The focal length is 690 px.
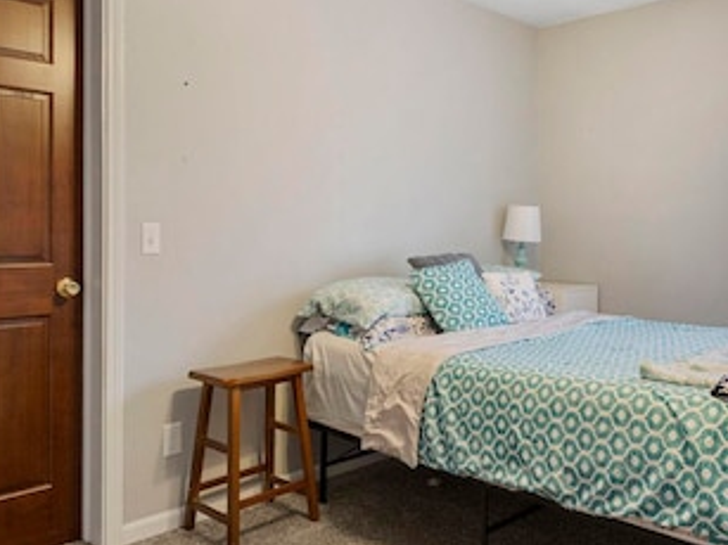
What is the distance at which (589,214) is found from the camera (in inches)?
169

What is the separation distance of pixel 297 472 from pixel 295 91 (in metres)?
1.75

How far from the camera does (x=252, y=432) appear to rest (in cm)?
301

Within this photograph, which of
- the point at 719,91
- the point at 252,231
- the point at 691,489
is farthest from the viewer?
the point at 719,91

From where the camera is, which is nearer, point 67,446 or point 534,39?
point 67,446

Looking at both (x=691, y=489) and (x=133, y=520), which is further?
(x=133, y=520)

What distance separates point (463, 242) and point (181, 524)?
2154mm

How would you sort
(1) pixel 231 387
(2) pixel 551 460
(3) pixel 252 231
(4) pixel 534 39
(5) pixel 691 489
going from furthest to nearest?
1. (4) pixel 534 39
2. (3) pixel 252 231
3. (1) pixel 231 387
4. (2) pixel 551 460
5. (5) pixel 691 489

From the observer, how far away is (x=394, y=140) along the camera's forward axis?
3.60 meters

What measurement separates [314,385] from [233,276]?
58 cm

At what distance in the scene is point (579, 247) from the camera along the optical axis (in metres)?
4.36

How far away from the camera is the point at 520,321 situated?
3343mm

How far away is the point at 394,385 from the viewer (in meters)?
2.58

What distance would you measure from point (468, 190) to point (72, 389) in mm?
2411

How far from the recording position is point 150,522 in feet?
8.92

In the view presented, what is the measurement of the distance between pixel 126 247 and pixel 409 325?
3.85 ft

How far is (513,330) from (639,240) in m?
1.52

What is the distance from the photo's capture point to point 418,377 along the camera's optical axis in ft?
8.20

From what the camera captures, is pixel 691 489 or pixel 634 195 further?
pixel 634 195

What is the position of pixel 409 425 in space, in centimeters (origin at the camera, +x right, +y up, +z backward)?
(17, -54, -249)

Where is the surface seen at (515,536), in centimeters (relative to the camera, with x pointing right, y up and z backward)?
(59, -101, -269)

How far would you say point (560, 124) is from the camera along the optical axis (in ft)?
14.5

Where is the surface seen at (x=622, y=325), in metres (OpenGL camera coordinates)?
(1.24, -0.25, -3.26)
